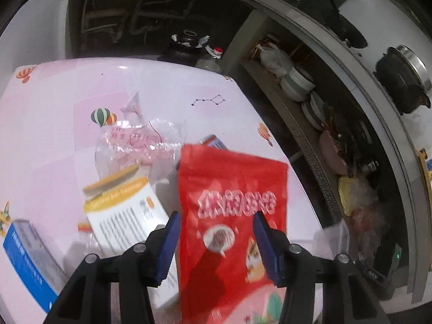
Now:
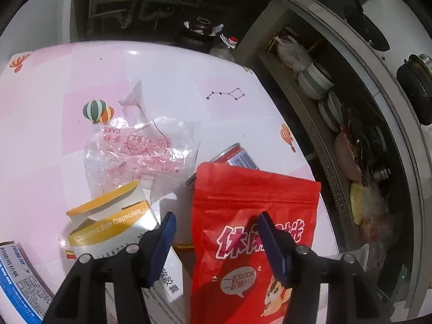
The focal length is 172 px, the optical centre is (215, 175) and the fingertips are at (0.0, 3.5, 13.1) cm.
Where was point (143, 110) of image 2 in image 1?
[141, 115]
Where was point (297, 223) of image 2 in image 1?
[267, 194]
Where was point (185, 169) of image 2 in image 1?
[175, 159]
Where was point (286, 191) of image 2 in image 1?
[254, 168]
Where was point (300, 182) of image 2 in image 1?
[267, 161]
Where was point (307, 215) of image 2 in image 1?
[277, 190]
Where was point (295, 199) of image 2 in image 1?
[264, 175]
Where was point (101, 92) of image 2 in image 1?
[104, 101]
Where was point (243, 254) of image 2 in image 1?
[221, 216]
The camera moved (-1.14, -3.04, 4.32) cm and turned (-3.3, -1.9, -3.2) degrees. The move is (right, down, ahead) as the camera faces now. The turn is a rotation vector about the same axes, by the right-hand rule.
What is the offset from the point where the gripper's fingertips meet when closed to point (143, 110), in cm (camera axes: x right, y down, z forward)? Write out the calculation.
In image 1: (141, 115)
Lens distortion: too large to triangulate
Depth ~ 18.5 cm
Right of the camera ~ -8.6 cm
Down from the camera ~ -7.9 cm
From the fingertips = (right, down, depth) - fingertips = (-8.6, -7.9, 18.5) - (0.0, 3.5, 13.1) = (-8.6, -11.4, 5.4) cm
Is that point where the fingertips would close? no
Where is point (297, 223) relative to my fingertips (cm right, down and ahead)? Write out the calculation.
In image 1: (267, 194)
Lens distortion: too large to triangulate
Depth ~ 14.3 cm
Right of the camera ~ 7.7 cm
Down from the camera ~ 4.5 cm
From the fingertips = (right, down, depth) - fingertips = (7.7, 4.5, 14.3) - (0.0, 3.5, 13.1) = (7.7, 1.0, 1.2) cm
Is that point where the fingertips would close? no
